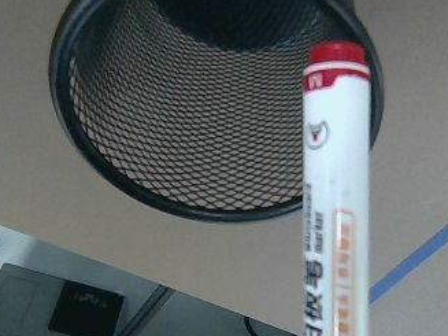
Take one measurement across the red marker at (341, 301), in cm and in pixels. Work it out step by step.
Physical size ≈ 1.3 cm
Edge pixels: (304, 301), (366, 301)
Apparent size = 366 − 304 = 62 px
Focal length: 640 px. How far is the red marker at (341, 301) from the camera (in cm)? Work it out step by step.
Depth = focal length × physical size / apparent size = 640 × 1.3 / 62 = 13.4 cm
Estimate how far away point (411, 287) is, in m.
0.41
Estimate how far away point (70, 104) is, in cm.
18.1
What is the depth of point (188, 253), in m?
0.38
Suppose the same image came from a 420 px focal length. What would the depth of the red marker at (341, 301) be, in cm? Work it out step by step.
Depth = focal length × physical size / apparent size = 420 × 1.3 / 62 = 8.8 cm
